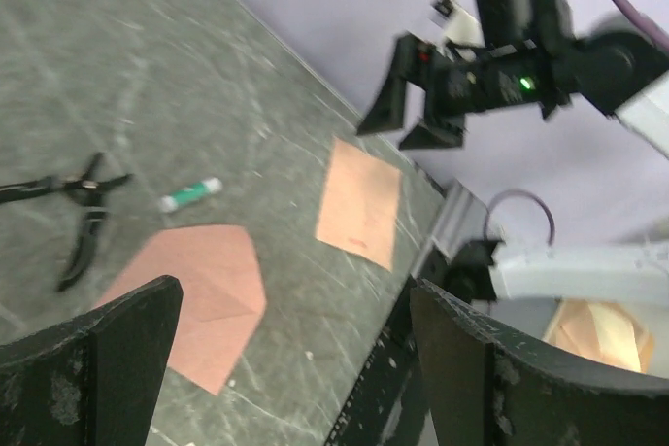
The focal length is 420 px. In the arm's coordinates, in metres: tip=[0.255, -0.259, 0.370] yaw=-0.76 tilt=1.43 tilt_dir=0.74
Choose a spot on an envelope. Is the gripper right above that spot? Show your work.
Envelope: at (204, 255)
Spot straight below the gripper: (145, 407)
Gap right in the image ~ 0.034 m
Gap up in the image ~ 0.178 m
Image right, in the arm's axes = (cos(yaw), sin(yaw)) = (cos(-0.76), sin(-0.76)) = (0.725, -0.689)
Image up, in the arm's axes = (-sin(yaw), cos(yaw)) = (0.689, 0.725)
Move = gap right * image right + gap up * image up = 0.034 * (0.725, -0.689) + 0.178 * (0.689, 0.725) = (0.147, 0.106) m
New position = tip + move = (0.255, -0.259) + (0.147, 0.106) = (0.402, -0.153) m
Distance to move = sqrt(0.147**2 + 0.106**2) = 0.181 m
Lined up (within 0.02 m)? 0.181 >= 0.02, so no
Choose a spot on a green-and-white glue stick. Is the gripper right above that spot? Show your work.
Green-and-white glue stick: at (192, 193)
Spot straight below the gripper: (145, 407)
Gap right in the image ~ 0.004 m
Gap up in the image ~ 0.250 m
Image right, in the arm's axes = (cos(yaw), sin(yaw)) = (cos(-0.76), sin(-0.76)) = (0.725, -0.689)
Image up, in the arm's axes = (-sin(yaw), cos(yaw)) = (0.689, 0.725)
Move = gap right * image right + gap up * image up = 0.004 * (0.725, -0.689) + 0.250 * (0.689, 0.725) = (0.175, 0.178) m
New position = tip + move = (0.255, -0.259) + (0.175, 0.178) = (0.430, -0.081) m
Distance to move = sqrt(0.175**2 + 0.178**2) = 0.250 m
Lined up (within 0.02 m)? 0.250 >= 0.02, so no
